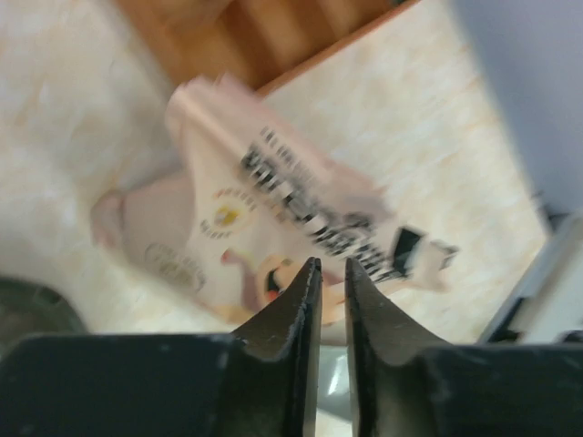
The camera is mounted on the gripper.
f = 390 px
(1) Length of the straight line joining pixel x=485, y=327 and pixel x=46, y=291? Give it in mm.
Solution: 560
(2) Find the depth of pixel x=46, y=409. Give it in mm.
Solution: 32
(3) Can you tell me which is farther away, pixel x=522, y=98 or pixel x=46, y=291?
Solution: pixel x=522, y=98
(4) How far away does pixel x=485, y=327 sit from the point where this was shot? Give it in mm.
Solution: 574
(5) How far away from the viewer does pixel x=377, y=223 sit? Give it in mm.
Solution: 272
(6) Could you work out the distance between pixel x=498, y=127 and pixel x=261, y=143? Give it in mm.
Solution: 519
